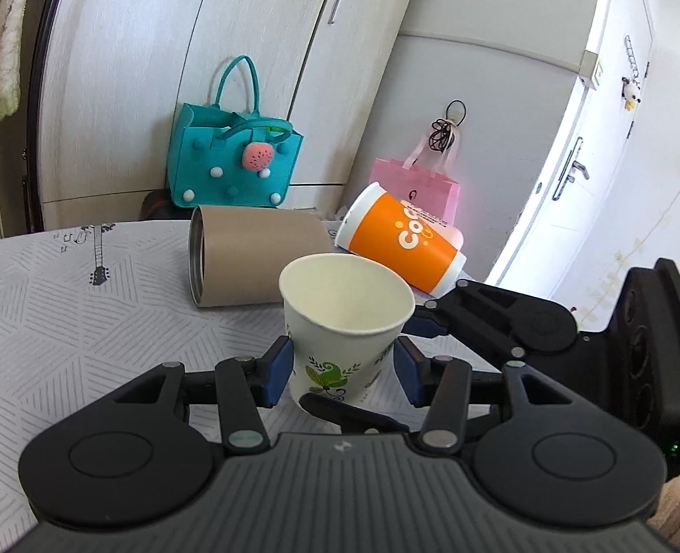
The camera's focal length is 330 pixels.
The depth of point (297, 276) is 167 mm.
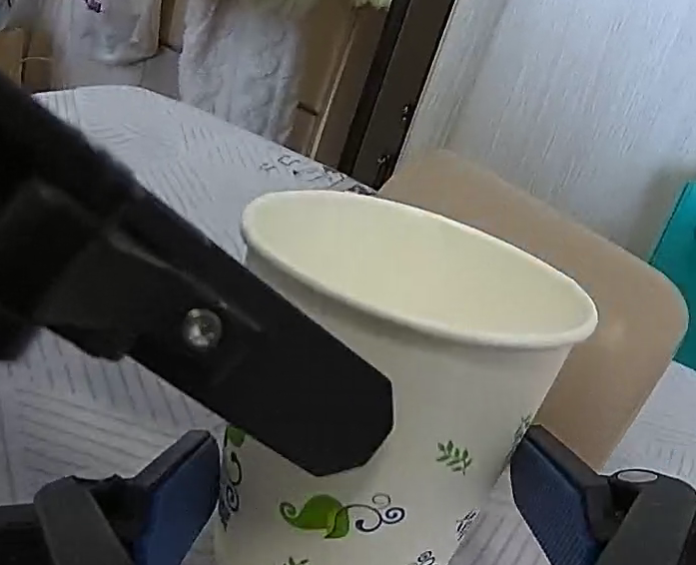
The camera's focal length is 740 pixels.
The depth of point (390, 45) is 676 mm.
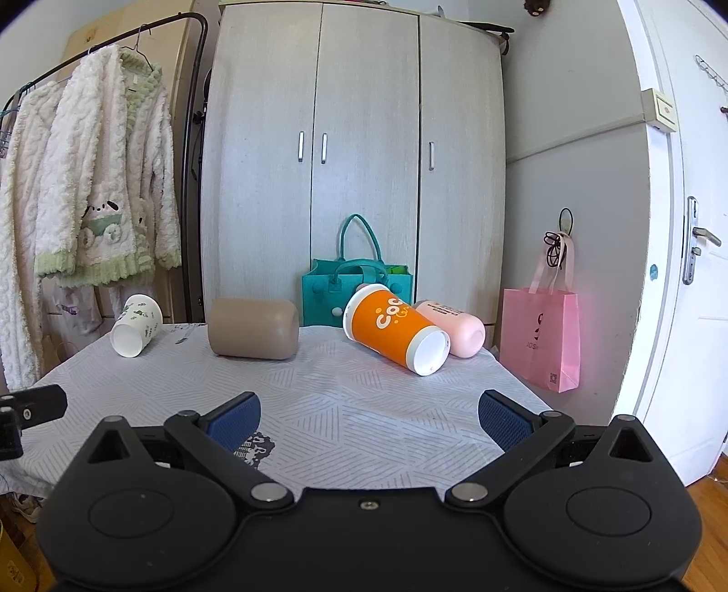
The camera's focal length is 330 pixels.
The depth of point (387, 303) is 435 mm.
